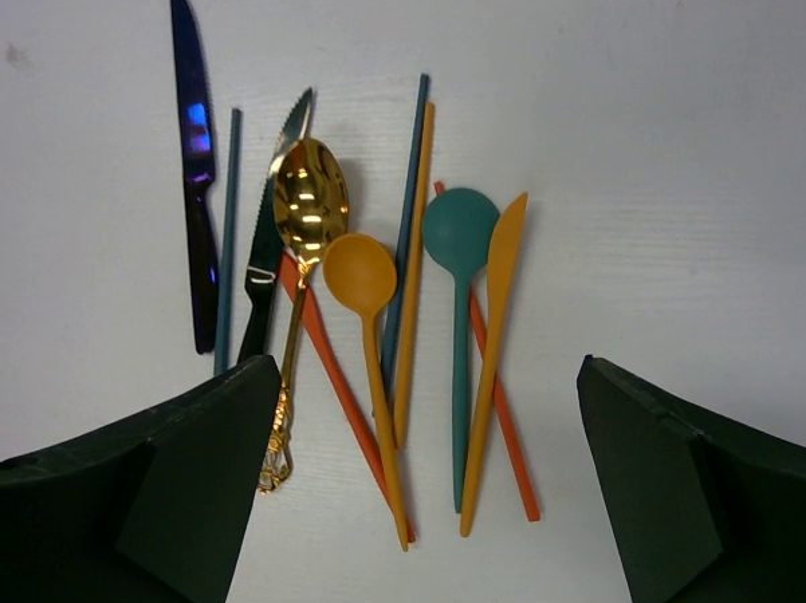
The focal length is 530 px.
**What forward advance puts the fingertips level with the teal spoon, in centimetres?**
The approach depth from the fingertips to the teal spoon is about 12 centimetres.

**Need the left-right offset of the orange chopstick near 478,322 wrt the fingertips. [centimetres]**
The left/right gap between the gripper fingers and the orange chopstick near 478,322 measures 3 centimetres to the right.

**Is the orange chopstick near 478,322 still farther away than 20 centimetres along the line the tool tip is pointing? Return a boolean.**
false

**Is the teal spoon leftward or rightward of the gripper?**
To grasp the teal spoon, the jaws have to slide right.

